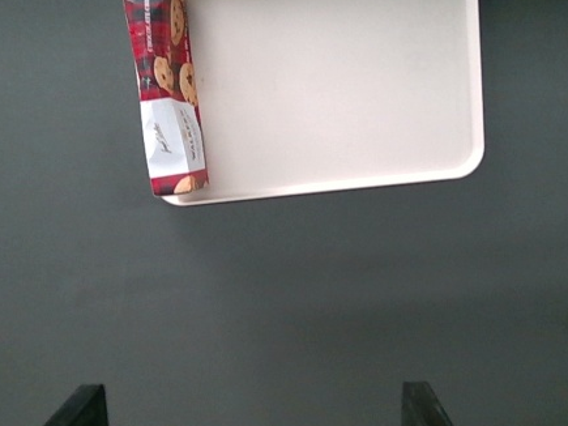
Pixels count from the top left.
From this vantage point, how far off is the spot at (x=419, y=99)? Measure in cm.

56.3

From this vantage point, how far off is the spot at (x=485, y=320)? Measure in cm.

59.6

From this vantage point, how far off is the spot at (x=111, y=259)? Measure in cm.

57.7

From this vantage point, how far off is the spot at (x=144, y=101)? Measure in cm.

47.1

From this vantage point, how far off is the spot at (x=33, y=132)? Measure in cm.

55.7

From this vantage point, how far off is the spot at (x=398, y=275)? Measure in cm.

58.7

